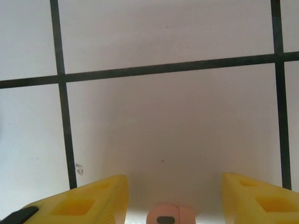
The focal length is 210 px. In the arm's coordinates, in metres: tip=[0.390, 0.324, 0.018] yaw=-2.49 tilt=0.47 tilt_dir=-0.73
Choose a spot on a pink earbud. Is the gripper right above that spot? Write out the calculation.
Pink earbud: at (170, 221)
Where the gripper would land: (175, 181)
Offset right in the picture ~ -0.001 m
Offset up in the picture ~ -0.012 m
Picture right, in the arm's axes = (cos(yaw), sin(yaw)) = (cos(-2.49), sin(-2.49)) = (-0.795, -0.606)
Picture up, in the arm's axes = (-sin(yaw), cos(yaw)) = (0.606, -0.795)
Move = offset right * picture right + offset up * picture up = -0.001 * (-0.795, -0.606) + (-0.012) * (0.606, -0.795) = (-0.006, 0.010) m
Target = tip + move = (0.390, 0.324) + (-0.006, 0.010) = (0.384, 0.334) m
Distance to move = sqrt((-0.006)**2 + 0.010**2) = 0.012 m
Lined up (within 0.02 m)? 0.012 < 0.02, so yes
